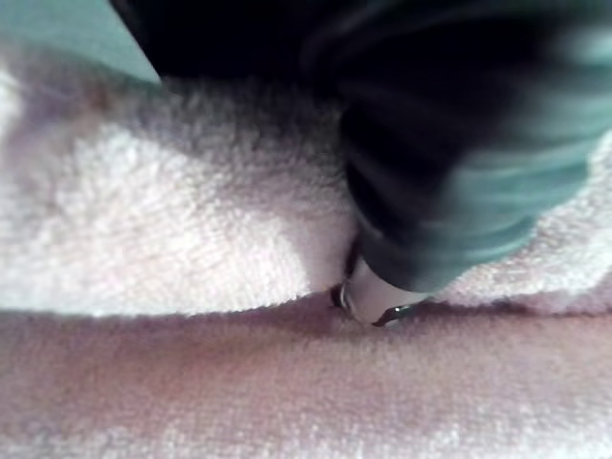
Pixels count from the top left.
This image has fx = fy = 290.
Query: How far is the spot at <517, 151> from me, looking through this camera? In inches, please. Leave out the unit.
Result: 1.8
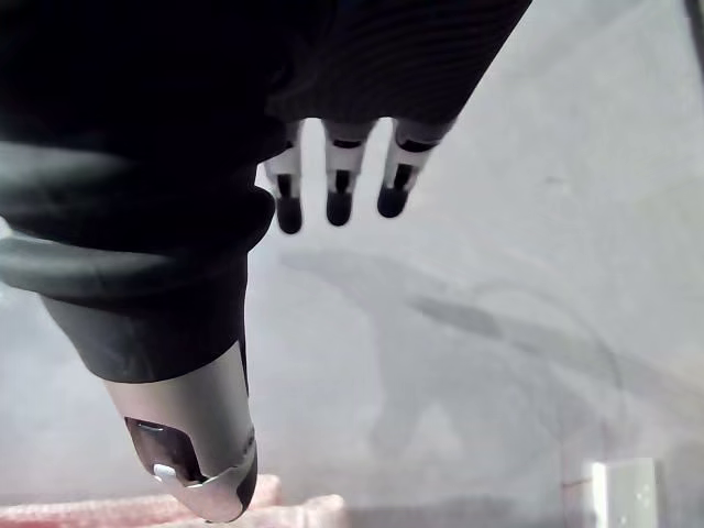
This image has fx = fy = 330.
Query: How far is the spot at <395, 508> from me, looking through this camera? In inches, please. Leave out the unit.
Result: 8.0
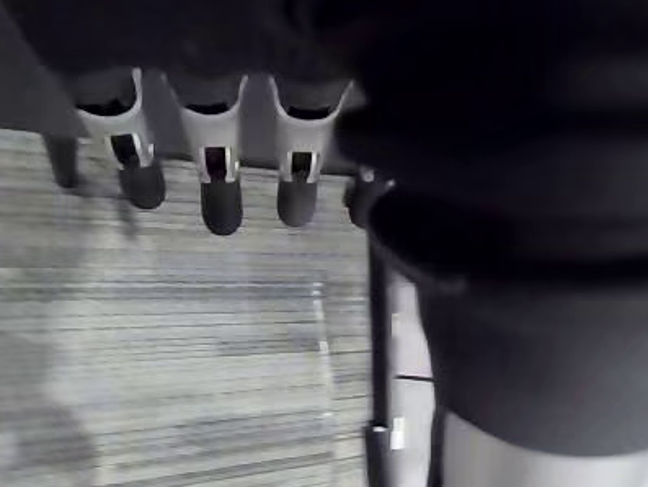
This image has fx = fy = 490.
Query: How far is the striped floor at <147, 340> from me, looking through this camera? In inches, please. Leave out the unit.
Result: 21.8
